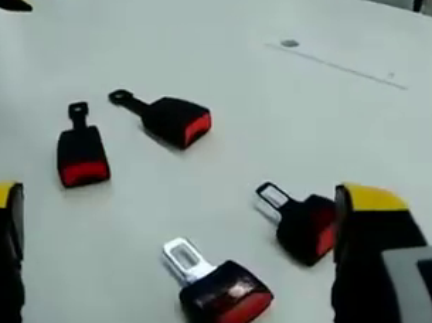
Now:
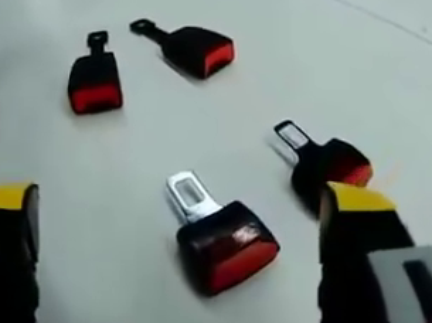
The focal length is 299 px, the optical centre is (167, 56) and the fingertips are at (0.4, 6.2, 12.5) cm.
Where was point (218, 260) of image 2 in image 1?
[221, 312]
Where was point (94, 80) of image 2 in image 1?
[80, 154]
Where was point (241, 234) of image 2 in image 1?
[237, 288]
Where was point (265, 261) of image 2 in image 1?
[262, 308]
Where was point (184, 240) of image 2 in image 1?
[187, 299]
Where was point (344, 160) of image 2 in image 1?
[324, 213]
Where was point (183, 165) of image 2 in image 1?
[175, 232]
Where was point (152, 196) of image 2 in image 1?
[150, 262]
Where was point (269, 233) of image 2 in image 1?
[263, 284]
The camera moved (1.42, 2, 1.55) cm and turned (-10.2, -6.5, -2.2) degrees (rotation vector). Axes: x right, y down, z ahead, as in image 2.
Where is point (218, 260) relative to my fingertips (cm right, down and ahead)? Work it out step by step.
Same point in image 1: (221, 312)
Lens distortion: too large to triangulate
Estimated depth ~ 13.0 cm
Right of the camera ~ 2.7 cm
Down from the camera ~ 10.8 cm
From the fingertips = (right, down, depth) - fingertips = (2.7, 10.8, 13.0) - (0.4, 6.2, 12.5) = (2.3, 4.6, 0.5) cm
Would closing now pinch that exact spot? no
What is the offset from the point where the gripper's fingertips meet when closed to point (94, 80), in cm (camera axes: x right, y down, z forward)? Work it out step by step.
Same point in image 1: (80, 154)
Lens distortion: too large to triangulate
Estimated depth ~ 26.6 cm
Right of the camera ~ -6.7 cm
Down from the camera ~ 2.1 cm
From the fingertips = (right, down, depth) - fingertips = (-6.7, 2.1, 26.6) - (0.4, 6.2, 12.5) = (-7.1, -4.1, 14.1) cm
Would closing now pinch that exact spot? no
